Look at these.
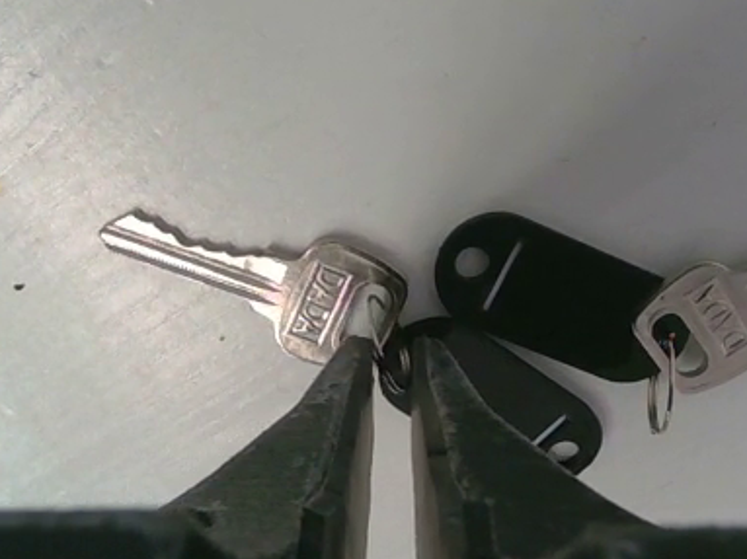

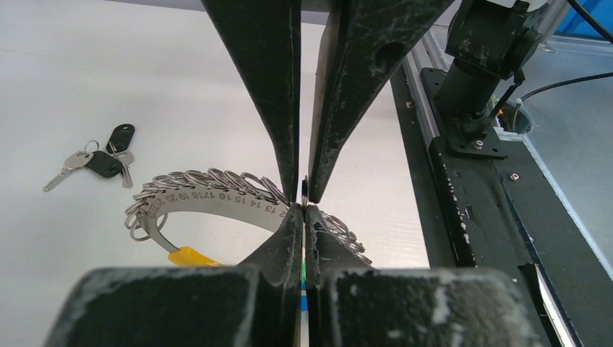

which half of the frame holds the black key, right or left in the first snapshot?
right
